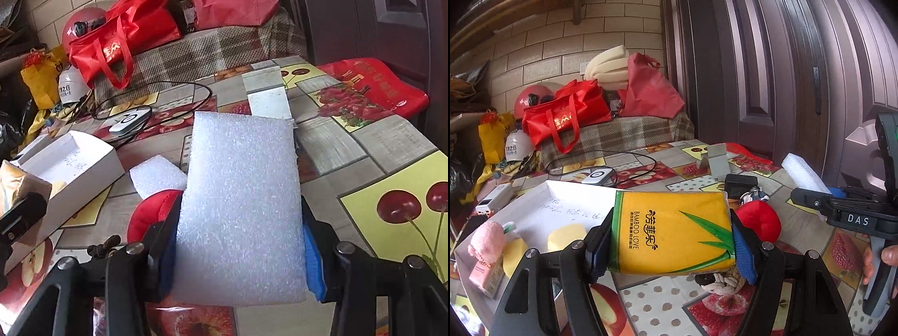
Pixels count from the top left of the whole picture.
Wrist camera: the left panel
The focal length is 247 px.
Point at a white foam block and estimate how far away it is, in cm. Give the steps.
Position in the image: (243, 202)
Edges: (180, 206), (302, 215)
Apparent size = sqrt((302 - 180)**2 + (215 - 206)**2) = 122 px
True size ~ 5.1 cm
Depth = focal length * true size / apparent size = 247 * 5.1 / 122 = 10.3 cm
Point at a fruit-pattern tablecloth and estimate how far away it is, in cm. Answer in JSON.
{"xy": [423, 186], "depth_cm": 17.1}
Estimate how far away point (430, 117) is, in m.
0.457
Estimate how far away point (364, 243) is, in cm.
15.2
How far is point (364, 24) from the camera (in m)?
0.641
